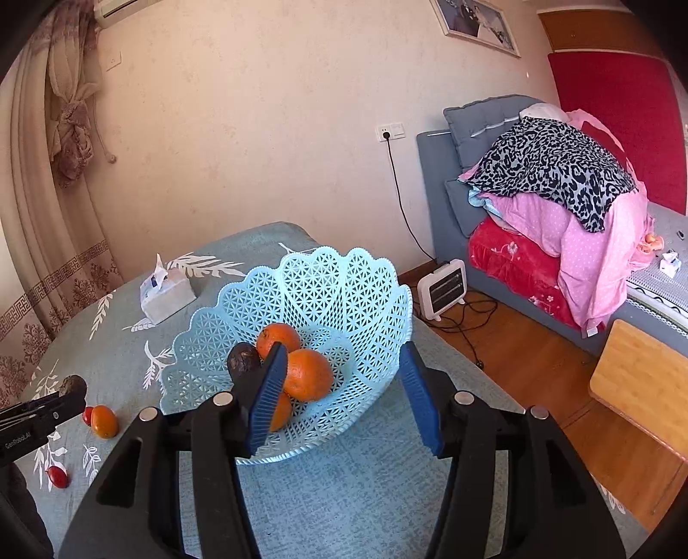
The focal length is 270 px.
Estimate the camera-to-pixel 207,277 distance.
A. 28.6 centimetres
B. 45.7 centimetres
B
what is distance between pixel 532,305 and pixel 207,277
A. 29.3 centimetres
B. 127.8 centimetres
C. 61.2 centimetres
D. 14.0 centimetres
B
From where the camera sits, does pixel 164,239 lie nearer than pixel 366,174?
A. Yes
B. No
A
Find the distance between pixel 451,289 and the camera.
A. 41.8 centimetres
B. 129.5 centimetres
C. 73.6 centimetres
B
